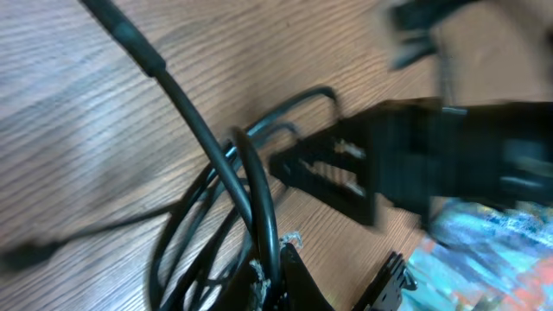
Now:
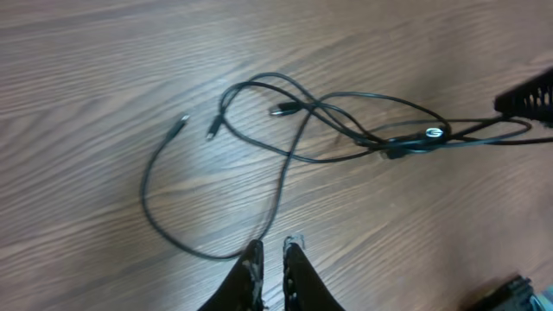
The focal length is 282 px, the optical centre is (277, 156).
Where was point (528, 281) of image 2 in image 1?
[400, 255]
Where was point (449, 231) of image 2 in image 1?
[334, 236]
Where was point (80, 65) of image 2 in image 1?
out of view
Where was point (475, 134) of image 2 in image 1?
hidden
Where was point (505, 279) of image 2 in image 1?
[384, 259]
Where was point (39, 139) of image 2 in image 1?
out of view
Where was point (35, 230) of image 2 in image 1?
out of view
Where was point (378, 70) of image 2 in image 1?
[229, 71]
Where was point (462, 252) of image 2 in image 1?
[348, 252]
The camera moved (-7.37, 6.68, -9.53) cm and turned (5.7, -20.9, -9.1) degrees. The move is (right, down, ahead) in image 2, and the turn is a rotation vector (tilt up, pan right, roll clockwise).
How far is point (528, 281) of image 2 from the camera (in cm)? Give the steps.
Match in image 1: (400, 255)
Lens distortion: small
With the camera's turn undone = (400, 255) rotated by (-5.7, 20.9, 9.1) degrees = (537, 356)
Shift in y = 356 - 281 = 75 px
Pixels from centre = 356 - 156 = 200 px
Depth = (focal length × move down - pixels from centre × move ahead) / shift = (282 × 6.68 - 200 × (-9.53)) / 75 = (1883.76 - (-1906)) / 75 = 3789.76 / 75 = 50.5 cm
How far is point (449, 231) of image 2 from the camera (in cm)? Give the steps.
Match in image 1: (334, 236)
Lens distortion: small
With the camera's turn undone = (334, 236) rotated by (-5.7, 20.9, 9.1) degrees = (440, 301)
Shift in y = 301 - 231 = 70 px
Pixels from centre = 301 - 156 = 145 px
Depth = (focal length × move down - pixels from centre × move ahead) / shift = (282 × 6.68 - 145 × (-9.53)) / 70 = (1883.76 - (-1381.85)) / 70 = 3265.61 / 70 = 46.7 cm
